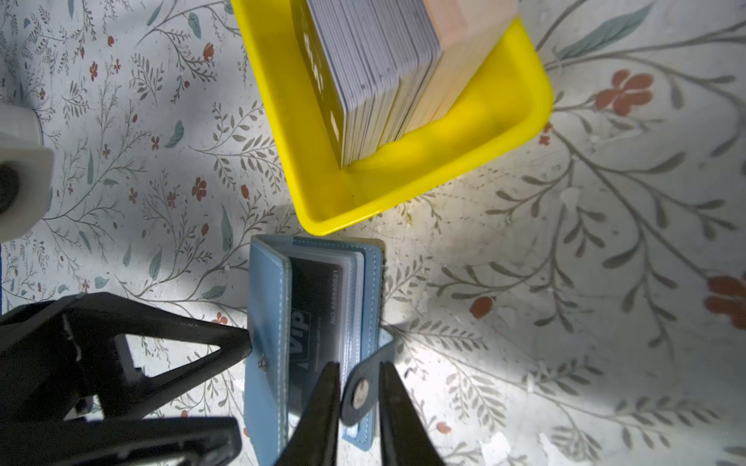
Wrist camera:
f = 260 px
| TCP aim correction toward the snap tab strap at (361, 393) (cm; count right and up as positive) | (-0.1, -0.8) |
